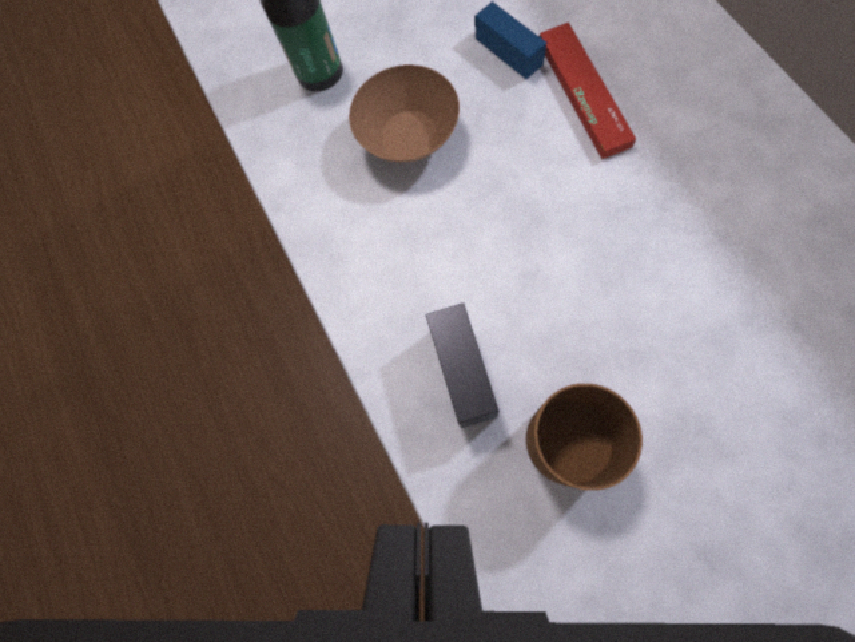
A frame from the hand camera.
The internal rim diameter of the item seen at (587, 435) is 0.073 m.
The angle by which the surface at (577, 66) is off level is 0°.
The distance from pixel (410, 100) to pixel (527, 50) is 0.131 m.
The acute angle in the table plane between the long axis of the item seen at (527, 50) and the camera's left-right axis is 48°.
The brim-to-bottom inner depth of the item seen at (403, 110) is 0.040 m.
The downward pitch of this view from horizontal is 73°.
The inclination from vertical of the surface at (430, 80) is 28°.
